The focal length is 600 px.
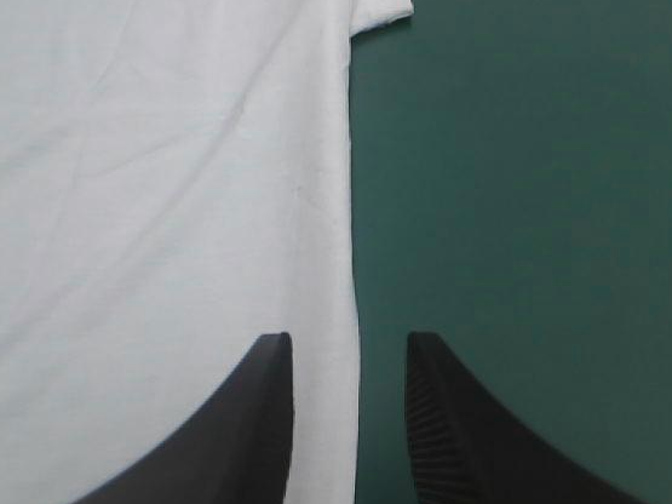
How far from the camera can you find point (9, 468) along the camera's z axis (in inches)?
9.35

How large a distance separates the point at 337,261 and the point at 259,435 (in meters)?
0.18

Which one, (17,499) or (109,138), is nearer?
(17,499)

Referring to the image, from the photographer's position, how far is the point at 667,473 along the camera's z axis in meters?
0.23

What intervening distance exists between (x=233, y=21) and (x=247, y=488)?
0.30 m

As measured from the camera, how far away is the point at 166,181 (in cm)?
27.5

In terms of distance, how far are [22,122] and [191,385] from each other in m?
0.16

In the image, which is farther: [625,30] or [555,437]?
[625,30]

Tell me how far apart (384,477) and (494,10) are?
24.7 cm

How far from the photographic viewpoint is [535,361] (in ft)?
0.81

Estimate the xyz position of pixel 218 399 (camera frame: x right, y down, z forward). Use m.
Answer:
(-0.018, 0.022, 0.094)

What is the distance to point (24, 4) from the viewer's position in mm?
327

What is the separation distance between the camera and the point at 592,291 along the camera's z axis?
0.26 meters

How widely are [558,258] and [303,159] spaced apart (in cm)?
12.5

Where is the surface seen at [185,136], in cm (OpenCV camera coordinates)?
(-7.3, -5.6, 28.7)

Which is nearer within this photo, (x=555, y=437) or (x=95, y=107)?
(x=555, y=437)

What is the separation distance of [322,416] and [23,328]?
0.13 m

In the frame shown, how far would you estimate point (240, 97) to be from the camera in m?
0.30

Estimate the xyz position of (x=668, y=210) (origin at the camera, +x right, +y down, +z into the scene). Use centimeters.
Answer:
(15.0, -1.9, 27.1)

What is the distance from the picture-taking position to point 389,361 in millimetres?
250

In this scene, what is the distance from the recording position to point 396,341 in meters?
0.25
